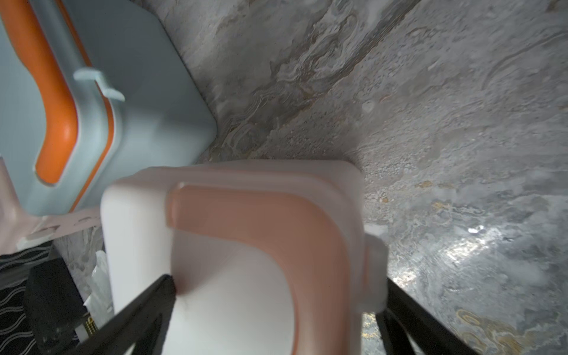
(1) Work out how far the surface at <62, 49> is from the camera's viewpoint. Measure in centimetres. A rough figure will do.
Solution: ~15 centimetres
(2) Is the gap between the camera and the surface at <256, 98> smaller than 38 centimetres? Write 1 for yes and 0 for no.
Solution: 1
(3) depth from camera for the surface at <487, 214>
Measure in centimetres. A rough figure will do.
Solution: ~16 centimetres
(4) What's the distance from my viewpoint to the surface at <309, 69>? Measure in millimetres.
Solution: ~209 millimetres
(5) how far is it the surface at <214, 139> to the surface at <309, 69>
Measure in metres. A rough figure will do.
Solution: ~0.15 metres
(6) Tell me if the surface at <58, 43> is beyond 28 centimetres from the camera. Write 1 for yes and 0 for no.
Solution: 0
